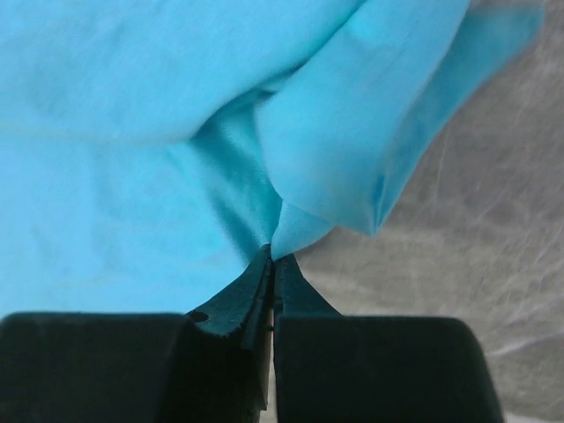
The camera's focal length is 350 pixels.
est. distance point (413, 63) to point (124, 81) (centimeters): 11.4
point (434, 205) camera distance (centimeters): 15.9
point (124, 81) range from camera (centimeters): 14.3
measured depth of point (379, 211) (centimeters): 15.3
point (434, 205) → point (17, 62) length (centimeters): 19.2
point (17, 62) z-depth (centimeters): 14.5
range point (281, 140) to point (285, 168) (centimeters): 1.2
